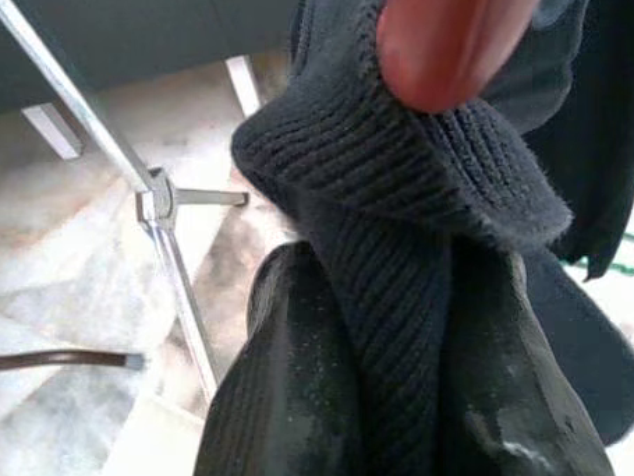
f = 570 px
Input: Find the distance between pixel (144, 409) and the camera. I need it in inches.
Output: 31.5 in
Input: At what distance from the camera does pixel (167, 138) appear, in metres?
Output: 1.088 m
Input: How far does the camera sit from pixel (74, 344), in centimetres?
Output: 88.3 cm
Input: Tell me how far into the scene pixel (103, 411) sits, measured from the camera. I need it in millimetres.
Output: 812 mm
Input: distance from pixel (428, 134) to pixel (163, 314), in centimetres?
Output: 87.0 cm
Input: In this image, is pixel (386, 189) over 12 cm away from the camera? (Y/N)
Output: N
